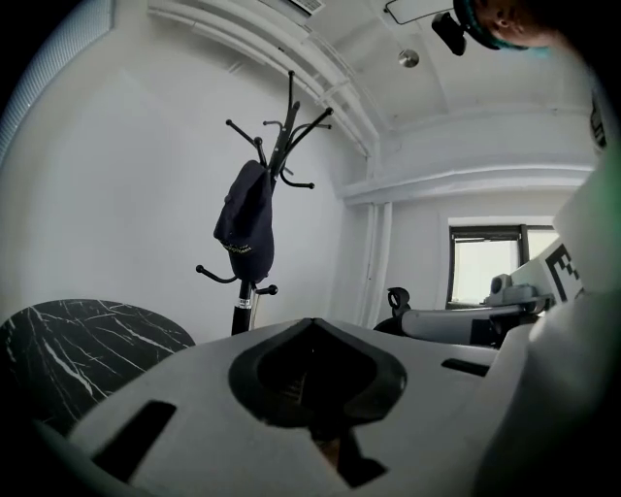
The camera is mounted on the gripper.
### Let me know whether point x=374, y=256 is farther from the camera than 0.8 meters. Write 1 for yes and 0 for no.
1

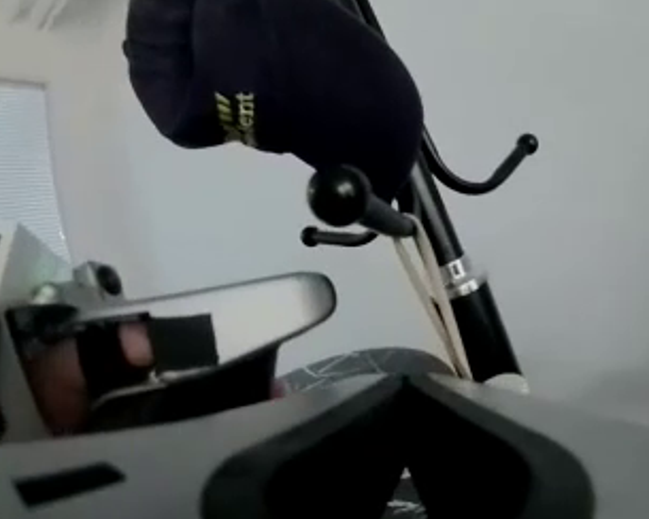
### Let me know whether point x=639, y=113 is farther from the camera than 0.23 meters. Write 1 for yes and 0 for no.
1

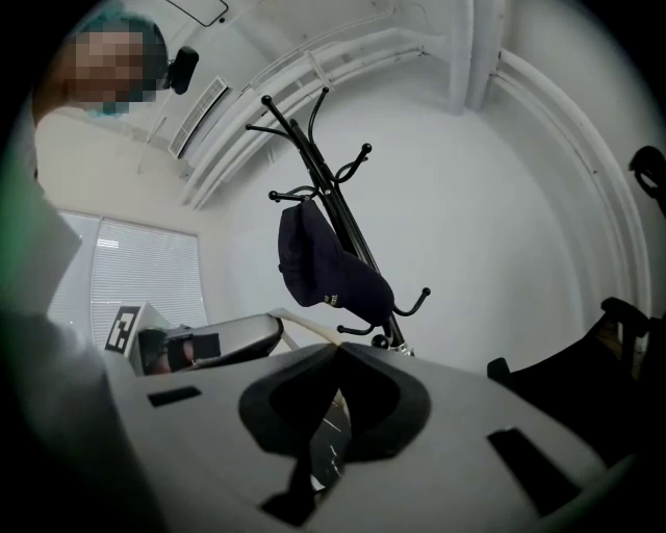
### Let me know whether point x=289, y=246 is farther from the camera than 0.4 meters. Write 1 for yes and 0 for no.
0

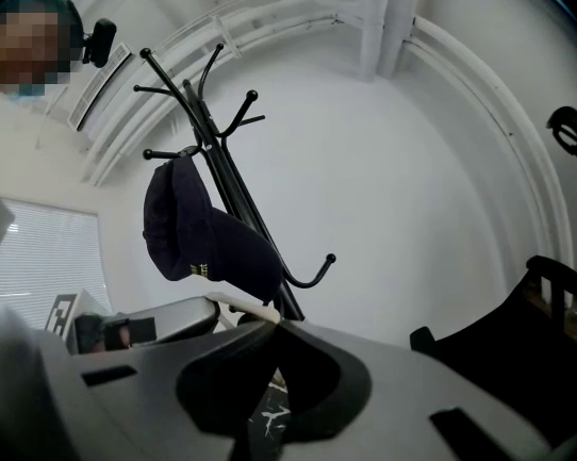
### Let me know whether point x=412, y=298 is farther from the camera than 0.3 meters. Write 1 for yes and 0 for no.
1

